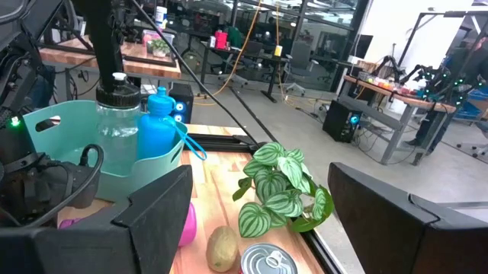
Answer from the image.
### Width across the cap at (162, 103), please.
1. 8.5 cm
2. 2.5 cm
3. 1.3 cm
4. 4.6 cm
4

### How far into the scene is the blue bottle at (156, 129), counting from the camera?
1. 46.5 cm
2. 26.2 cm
1

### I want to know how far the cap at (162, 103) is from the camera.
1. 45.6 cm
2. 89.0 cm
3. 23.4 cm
1

